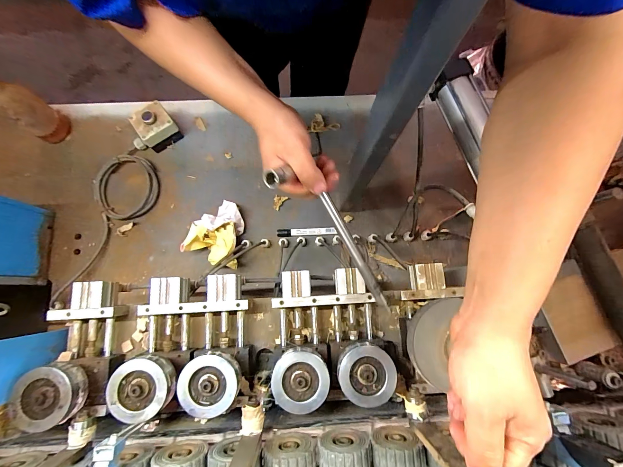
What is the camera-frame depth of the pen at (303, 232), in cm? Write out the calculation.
Edge pixels: (276, 234), (336, 231)
True size across the view: about 13.2 cm
Size in the image = sqrt((336 - 276)^2 + (234 - 231)^2) = 60 px
Focal length: about 290 px
Depth = focal length * true size / size in the image = 290 * 13.2 / 60 = 63.8 cm
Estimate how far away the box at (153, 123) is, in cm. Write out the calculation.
Edge pixels: (133, 145), (174, 120)
True size across the view: about 10.9 cm
Size in the image = sqrt((174 - 133)^2 + (145 - 120)^2) = 48 px
Depth = focal length * true size / size in the image = 290 * 10.9 / 48 = 65.9 cm
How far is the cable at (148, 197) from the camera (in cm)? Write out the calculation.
Edge pixels: (93, 187), (160, 187)
True size across the view: about 15.1 cm
Size in the image = 160 - 93 = 67 px
Depth = focal length * true size / size in the image = 290 * 15.1 / 67 = 65.4 cm
